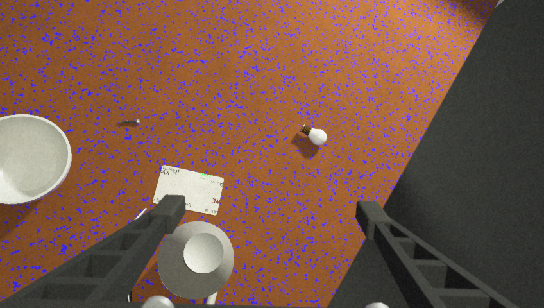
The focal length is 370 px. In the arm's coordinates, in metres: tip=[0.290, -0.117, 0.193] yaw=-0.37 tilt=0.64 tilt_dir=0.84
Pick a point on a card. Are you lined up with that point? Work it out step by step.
Card: at (192, 186)
Where the gripper would land, going straight down: (213, 250)
Error right in the picture ≈ -0.012 m
Error up in the picture ≈ 0.104 m
Picture right, in the arm's axes = (cos(yaw), sin(yaw)) = (cos(-0.37), sin(-0.37)) = (0.932, -0.362)
Picture up, in the arm's axes = (-sin(yaw), cos(yaw)) = (0.362, 0.932)
Move = error right × picture right + error up × picture up = -0.012 × (0.932, -0.362) + 0.104 × (0.362, 0.932) = (0.026, 0.101) m
Target = tip + move = (0.290, -0.117) + (0.026, 0.101) = (0.316, -0.016) m
Length of the move = √(0.026² + 0.101²) = 0.104 m
Lined up (within 0.02 m)? 0.104 ≥ 0.02, so no
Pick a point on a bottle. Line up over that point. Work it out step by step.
Bottle: at (196, 260)
Where the gripper would land, going straight down: (213, 250)
Error right in the picture ≈ -0.012 m
Error up in the picture ≈ -0.007 m
Picture right, in the arm's axes = (cos(yaw), sin(yaw)) = (cos(-0.37), sin(-0.37)) = (0.932, -0.362)
Picture up, in the arm's axes = (-sin(yaw), cos(yaw)) = (0.362, 0.932)
Move = error right × picture right + error up × picture up = -0.012 × (0.932, -0.362) + (-0.007) × (0.362, 0.932) = (-0.014, -0.002) m
Target = tip + move = (0.290, -0.117) + (-0.014, -0.002) = (0.276, -0.119) m
Length of the move = √((-0.014)² + (-0.002)²) = 0.014 m
Lined up before moving (within 0.02 m)? 0.014 < 0.02, so yes
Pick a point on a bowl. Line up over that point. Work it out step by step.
Bowl: at (31, 159)
Where the gripper would land, going straight down: (213, 250)
Error right in the picture ≈ -0.211 m
Error up in the picture ≈ 0.118 m
Picture right, in the arm's axes = (cos(yaw), sin(yaw)) = (cos(-0.37), sin(-0.37)) = (0.932, -0.362)
Picture up, in the arm's axes = (-sin(yaw), cos(yaw)) = (0.362, 0.932)
Move = error right × picture right + error up × picture up = -0.211 × (0.932, -0.362) + 0.118 × (0.362, 0.932) = (-0.154, 0.186) m
Target = tip + move = (0.290, -0.117) + (-0.154, 0.186) = (0.136, 0.069) m
Length of the move = √((-0.154)² + 0.186²) = 0.241 m
Lined up before moving (within 0.02 m)? 0.241 ≥ 0.02, so no
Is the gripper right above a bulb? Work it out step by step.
Bulb: at (314, 135)
Where the gripper would land, going straight down: (213, 250)
Error right in the picture ≈ 0.160 m
Error up in the picture ≈ 0.198 m
Picture right, in the arm's axes = (cos(yaw), sin(yaw)) = (cos(-0.37), sin(-0.37)) = (0.932, -0.362)
Picture up, in the arm's axes = (-sin(yaw), cos(yaw)) = (0.362, 0.932)
Move = error right × picture right + error up × picture up = 0.160 × (0.932, -0.362) + 0.198 × (0.362, 0.932) = (0.221, 0.127) m
Target = tip + move = (0.290, -0.117) + (0.221, 0.127) = (0.511, 0.010) m
Length of the move = √(0.221² + 0.127²) = 0.255 m
Lined up (within 0.02 m)? 0.255 ≥ 0.02, so no
